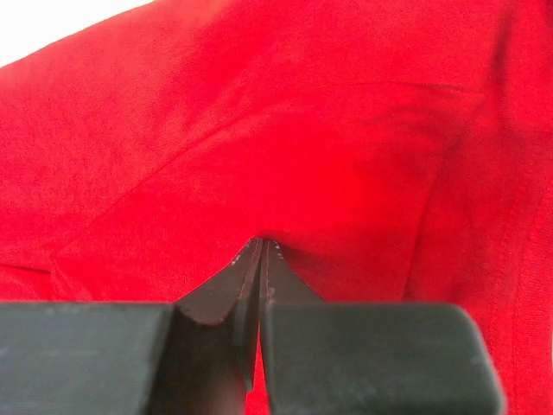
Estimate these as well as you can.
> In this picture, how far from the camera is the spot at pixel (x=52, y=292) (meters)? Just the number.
0.174
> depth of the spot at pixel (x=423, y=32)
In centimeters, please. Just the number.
11.2
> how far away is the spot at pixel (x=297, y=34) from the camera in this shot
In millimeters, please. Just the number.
124
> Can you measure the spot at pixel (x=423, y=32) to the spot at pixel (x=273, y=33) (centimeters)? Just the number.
5.3
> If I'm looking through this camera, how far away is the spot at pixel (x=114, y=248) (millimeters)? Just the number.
161
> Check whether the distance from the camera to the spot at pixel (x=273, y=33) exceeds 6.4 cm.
Yes
